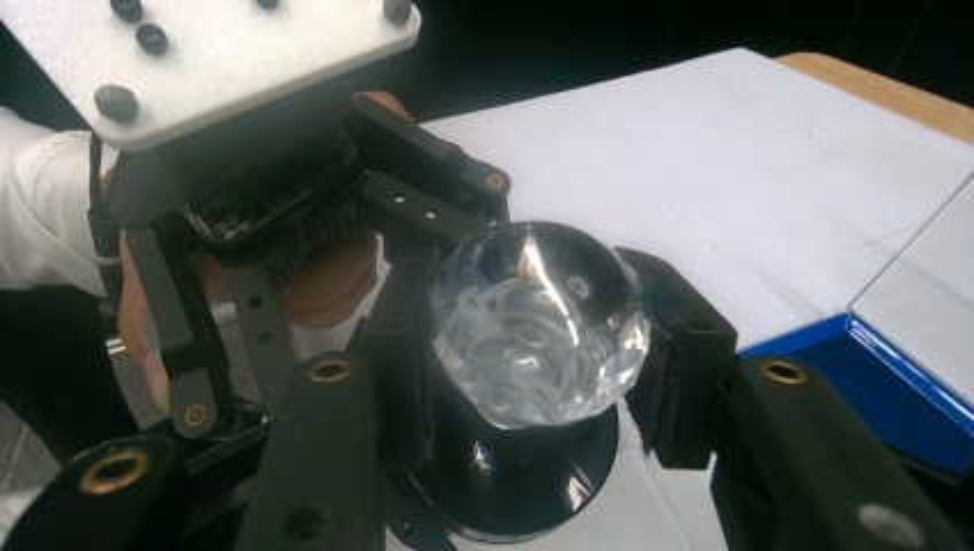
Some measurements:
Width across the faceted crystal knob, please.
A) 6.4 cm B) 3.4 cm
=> B
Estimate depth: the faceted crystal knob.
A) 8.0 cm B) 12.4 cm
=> A
